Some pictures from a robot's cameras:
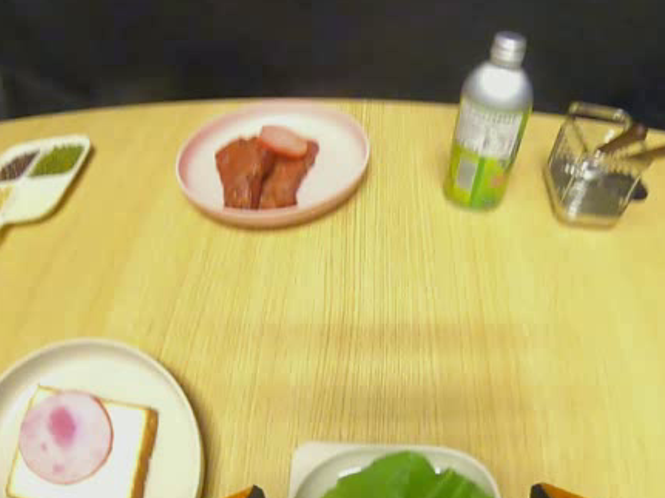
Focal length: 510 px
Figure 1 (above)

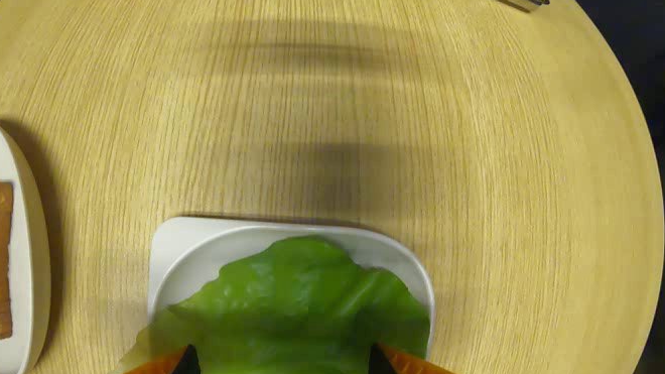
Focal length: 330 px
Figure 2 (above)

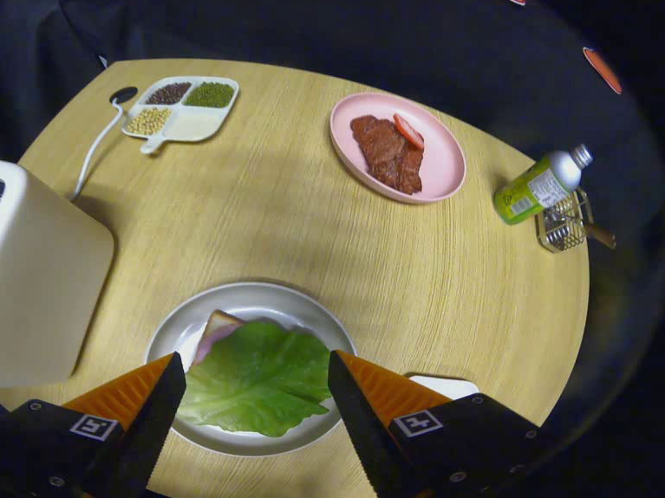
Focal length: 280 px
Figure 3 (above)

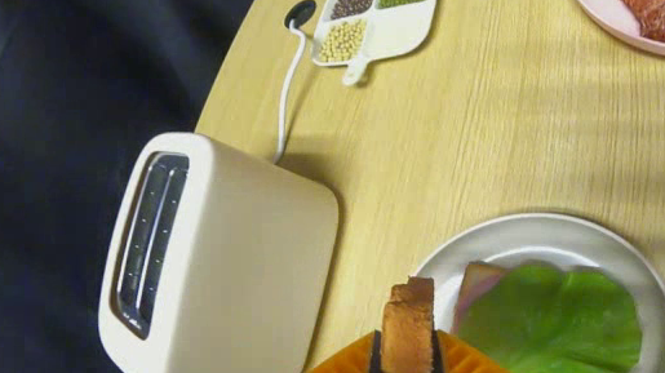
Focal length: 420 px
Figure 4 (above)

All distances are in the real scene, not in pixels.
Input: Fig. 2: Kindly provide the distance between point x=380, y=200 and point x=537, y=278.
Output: I'd say 122 millimetres.
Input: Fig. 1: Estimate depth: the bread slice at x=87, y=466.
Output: Its depth is about 289 millimetres.
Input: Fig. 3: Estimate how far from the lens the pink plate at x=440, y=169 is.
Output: Its depth is about 395 millimetres.
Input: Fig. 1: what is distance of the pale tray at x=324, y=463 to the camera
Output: Looks like 307 millimetres.
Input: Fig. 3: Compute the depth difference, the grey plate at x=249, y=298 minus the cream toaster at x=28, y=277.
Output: 151 millimetres farther.
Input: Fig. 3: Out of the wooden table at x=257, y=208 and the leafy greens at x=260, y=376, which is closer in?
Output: It looks like the leafy greens is nearer.
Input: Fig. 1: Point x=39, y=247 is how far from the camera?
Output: Roughly 484 millimetres.
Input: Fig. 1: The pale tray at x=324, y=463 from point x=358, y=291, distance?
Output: My estimate is 171 millimetres.
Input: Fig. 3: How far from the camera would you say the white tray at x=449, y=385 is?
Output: 288 millimetres.
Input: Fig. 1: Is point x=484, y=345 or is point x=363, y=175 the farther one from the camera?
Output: Probably point x=363, y=175.
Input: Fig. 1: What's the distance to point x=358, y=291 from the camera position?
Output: Looks like 425 millimetres.
